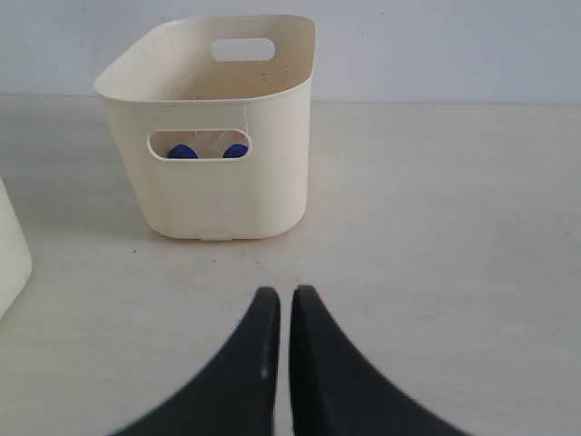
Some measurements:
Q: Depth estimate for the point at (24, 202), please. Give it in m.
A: The depth is 0.481 m.
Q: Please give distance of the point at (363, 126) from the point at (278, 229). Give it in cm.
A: They're about 24.8 cm apart.
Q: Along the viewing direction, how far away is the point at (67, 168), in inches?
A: Looks like 21.1 in.
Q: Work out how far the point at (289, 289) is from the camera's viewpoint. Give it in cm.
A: Somewhere near 36.2 cm.
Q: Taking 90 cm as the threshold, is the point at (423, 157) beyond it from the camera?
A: no
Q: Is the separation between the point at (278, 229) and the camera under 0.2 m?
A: no
